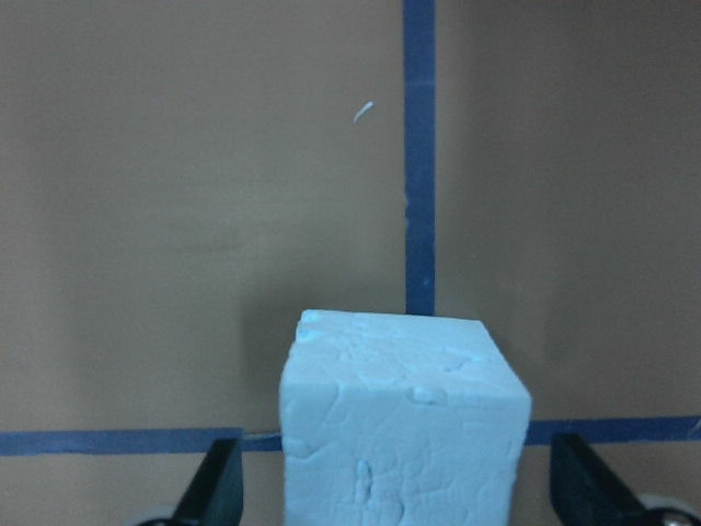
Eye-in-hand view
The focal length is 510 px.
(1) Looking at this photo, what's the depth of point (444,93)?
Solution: 6 in
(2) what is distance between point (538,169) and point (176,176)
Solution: 5 in
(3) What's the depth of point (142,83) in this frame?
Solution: 6 in
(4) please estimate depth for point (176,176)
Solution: 7 in
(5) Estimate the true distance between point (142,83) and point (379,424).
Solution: 5 in
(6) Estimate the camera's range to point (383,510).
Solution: 5 in
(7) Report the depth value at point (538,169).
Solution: 6 in
